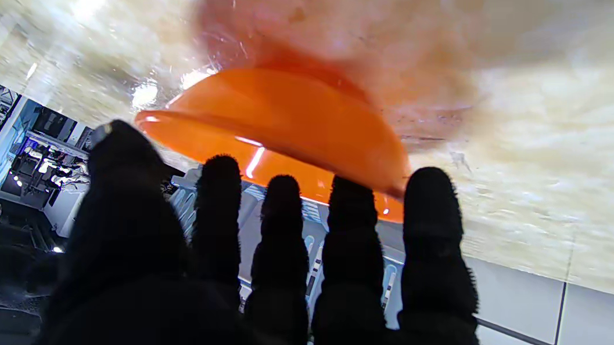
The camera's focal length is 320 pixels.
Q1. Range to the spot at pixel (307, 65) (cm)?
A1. Looks like 18.0 cm.

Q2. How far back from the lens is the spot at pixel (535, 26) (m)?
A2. The spot at pixel (535, 26) sits about 0.109 m away.

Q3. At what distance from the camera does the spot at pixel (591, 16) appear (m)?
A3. That's 0.100 m.

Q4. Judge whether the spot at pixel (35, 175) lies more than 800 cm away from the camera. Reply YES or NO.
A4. NO.

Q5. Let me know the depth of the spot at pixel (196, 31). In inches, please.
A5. Looks like 7.3 in.

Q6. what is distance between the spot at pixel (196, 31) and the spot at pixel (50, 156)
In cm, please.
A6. 514.5 cm or so.

